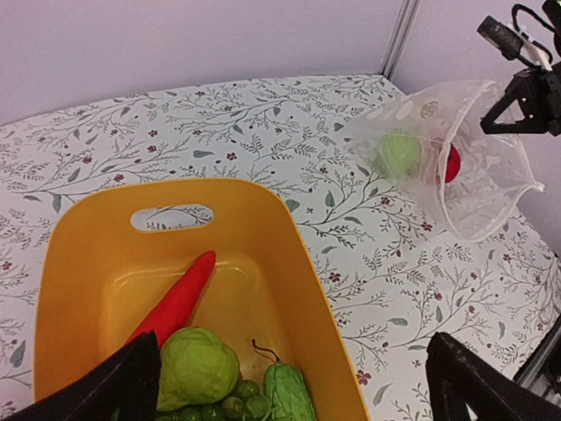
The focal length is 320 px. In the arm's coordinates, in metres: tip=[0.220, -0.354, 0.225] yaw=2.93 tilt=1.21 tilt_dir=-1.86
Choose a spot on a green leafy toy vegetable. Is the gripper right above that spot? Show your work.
Green leafy toy vegetable: pixel (200, 369)
Spot straight below the gripper: (251, 402)
Offset right in the image ≈ -0.042 m
Offset up in the image ≈ 0.019 m
Image right, in the arm's axes = (cos(yaw), sin(yaw)) = (cos(2.93), sin(2.93)) = (-0.978, 0.210)
Image up, in the arm's axes = (-sin(yaw), cos(yaw)) = (-0.210, -0.978)
Move = offset right × image right + offset up × image up = -0.042 × (-0.978, 0.210) + 0.019 × (-0.210, -0.978) = (0.037, -0.027) m
Goal = tip + move = (0.220, -0.354) + (0.037, -0.027) = (0.257, -0.381) m
Length of the move = √(0.037² + (-0.027)²) = 0.046 m
Lined up (within 0.02 m)? 0.046 ≥ 0.02, so no
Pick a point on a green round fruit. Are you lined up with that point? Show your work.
Green round fruit: pixel (247, 388)
Spot straight below the gripper: (251, 402)
Offset right in the image ≈ -0.004 m
Offset up in the image ≈ 0.013 m
Image right, in the arm's axes = (cos(yaw), sin(yaw)) = (cos(2.93), sin(2.93)) = (-0.978, 0.210)
Image up, in the arm's axes = (-sin(yaw), cos(yaw)) = (-0.210, -0.978)
Move = offset right × image right + offset up × image up = -0.004 × (-0.978, 0.210) + 0.013 × (-0.210, -0.978) = (0.001, -0.014) m
Goal = tip + move = (0.220, -0.354) + (0.001, -0.014) = (0.221, -0.368) m
Length of the move = √(0.001² + (-0.014)²) = 0.014 m
Lined up (within 0.02 m)? 0.014 < 0.02, so yes
